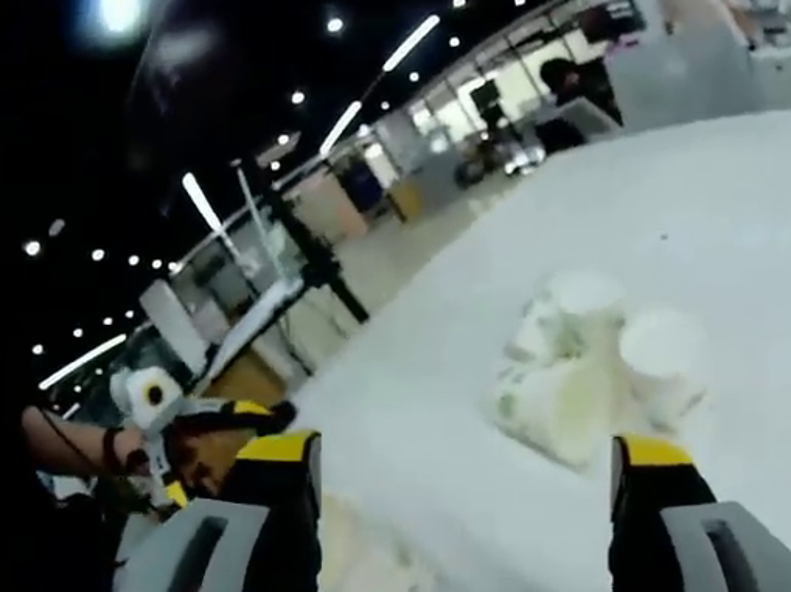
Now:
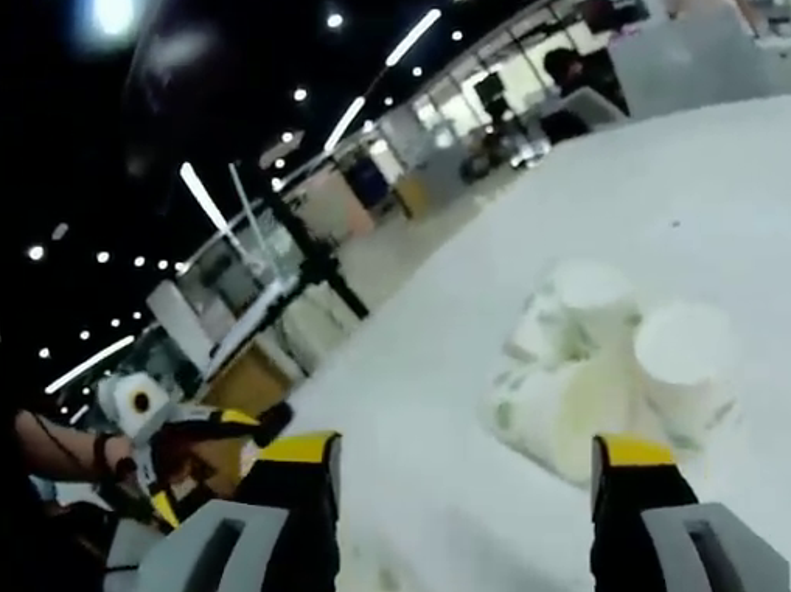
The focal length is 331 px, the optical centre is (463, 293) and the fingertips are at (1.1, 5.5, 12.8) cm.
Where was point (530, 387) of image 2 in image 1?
[530, 383]
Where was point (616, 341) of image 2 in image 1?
[603, 341]
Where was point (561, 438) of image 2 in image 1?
[559, 427]
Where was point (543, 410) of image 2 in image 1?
[542, 404]
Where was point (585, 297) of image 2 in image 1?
[581, 304]
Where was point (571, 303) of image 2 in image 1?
[568, 309]
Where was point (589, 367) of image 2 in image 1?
[581, 364]
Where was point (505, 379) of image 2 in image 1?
[507, 374]
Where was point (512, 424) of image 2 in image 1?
[515, 413]
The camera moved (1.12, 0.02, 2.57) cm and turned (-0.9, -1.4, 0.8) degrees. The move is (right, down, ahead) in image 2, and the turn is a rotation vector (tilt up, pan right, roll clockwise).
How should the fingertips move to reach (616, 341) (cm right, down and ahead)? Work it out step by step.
Same point in image 1: (603, 341)
Lens distortion: small
Without the rotation = (603, 341) rotated by (0.9, 1.4, -0.8) degrees = (613, 334)
Shift in y = 334 − 341 = -7 px, too small to triangulate
Depth ≈ 17.5 cm
Right of the camera ≈ 8.8 cm
Down from the camera ≈ 2.8 cm
Offset = (right, down, depth) − fingertips = (8.8, 2.8, 17.5) − (1.1, 5.5, 12.8) = (7.7, -2.7, 4.7) cm
Would closing now pinch that exact spot? no
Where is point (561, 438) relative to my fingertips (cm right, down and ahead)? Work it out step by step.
Same point in image 1: (559, 427)
Lens distortion: too large to triangulate
Depth ≈ 16.0 cm
Right of the camera ≈ 5.3 cm
Down from the camera ≈ 7.8 cm
Offset = (right, down, depth) − fingertips = (5.3, 7.8, 16.0) − (1.1, 5.5, 12.8) = (4.2, 2.3, 3.2) cm
Would closing now pinch that exact spot? no
